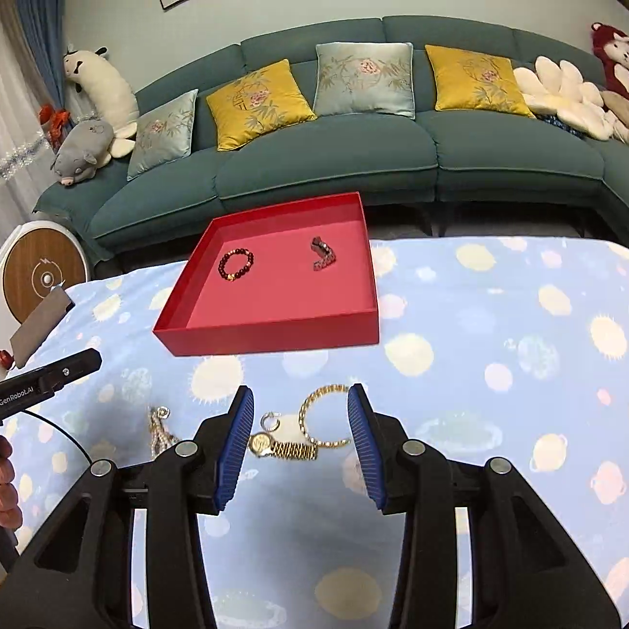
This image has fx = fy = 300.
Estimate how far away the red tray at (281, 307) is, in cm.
38.2
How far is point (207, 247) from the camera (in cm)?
43.7
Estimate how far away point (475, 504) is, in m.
0.061
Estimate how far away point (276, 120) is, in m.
1.003
